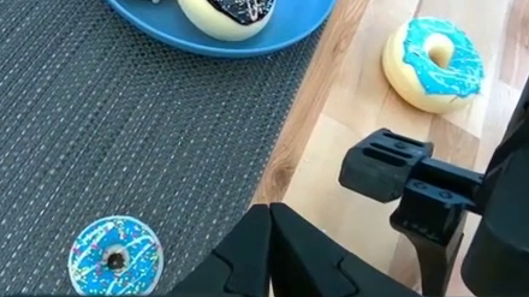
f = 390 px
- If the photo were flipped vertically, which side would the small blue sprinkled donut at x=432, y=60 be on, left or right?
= right
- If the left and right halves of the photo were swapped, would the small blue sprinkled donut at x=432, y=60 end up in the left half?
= yes
